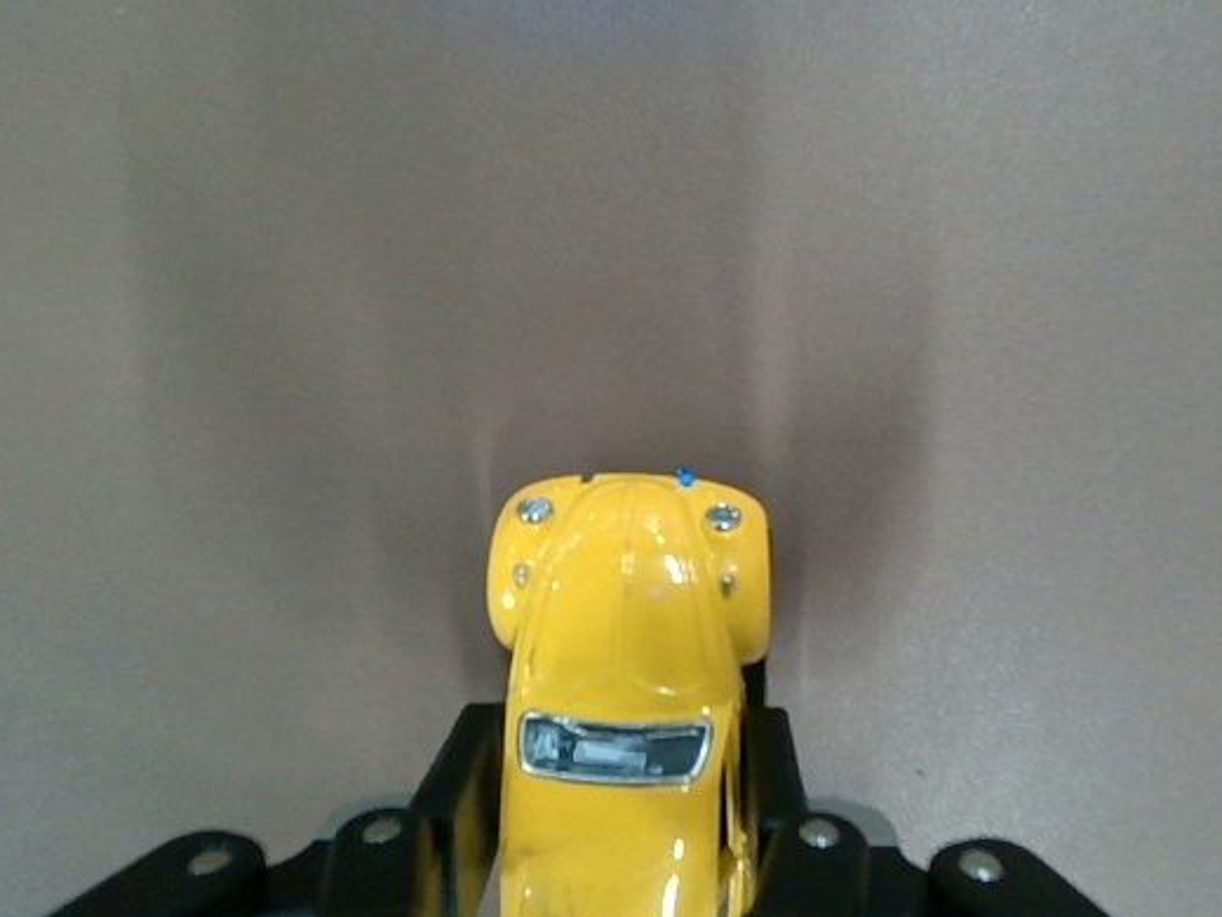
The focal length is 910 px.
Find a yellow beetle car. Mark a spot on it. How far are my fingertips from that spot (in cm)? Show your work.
Where the fingertips would meet: pixel (629, 758), depth ≈ 16.4 cm
Yellow beetle car: pixel (628, 581), depth ≈ 14.1 cm
Ahead = object depth - fingertip depth = 14.1 - 16.4 = -2.3 cm
Right of the fingertips ≈ 0.1 cm
Down from the fingertips ≈ -3.6 cm
Total distance = sqrt(ahead^2 + right^2 + down^2) = sqrt((-2.3)^2 + 0.1^2 + (-3.6)^2) = 4.3 cm
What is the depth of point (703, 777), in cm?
13.6
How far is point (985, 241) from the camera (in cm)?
15.1
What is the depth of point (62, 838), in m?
0.184
